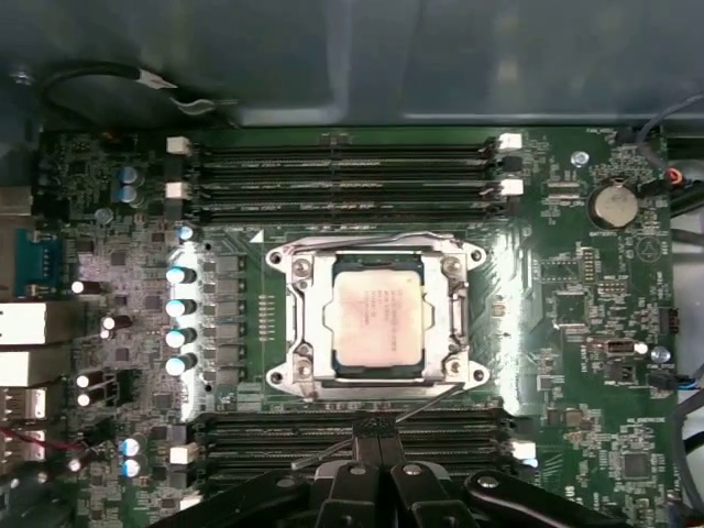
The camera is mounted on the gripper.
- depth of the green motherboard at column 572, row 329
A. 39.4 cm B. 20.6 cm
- B
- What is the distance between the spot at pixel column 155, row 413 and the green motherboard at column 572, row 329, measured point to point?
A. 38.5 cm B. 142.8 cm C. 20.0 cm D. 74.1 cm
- C
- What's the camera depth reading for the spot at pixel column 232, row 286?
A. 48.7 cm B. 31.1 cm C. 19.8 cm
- C
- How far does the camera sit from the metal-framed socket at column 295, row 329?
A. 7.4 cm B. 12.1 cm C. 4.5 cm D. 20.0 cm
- D
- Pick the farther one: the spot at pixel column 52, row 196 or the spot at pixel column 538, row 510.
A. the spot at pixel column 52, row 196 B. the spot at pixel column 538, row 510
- A
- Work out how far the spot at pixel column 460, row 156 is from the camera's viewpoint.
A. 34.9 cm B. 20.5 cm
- B
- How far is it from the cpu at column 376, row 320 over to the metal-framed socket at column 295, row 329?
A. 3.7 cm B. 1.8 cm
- A
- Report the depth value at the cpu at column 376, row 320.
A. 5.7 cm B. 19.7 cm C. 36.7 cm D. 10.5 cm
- B
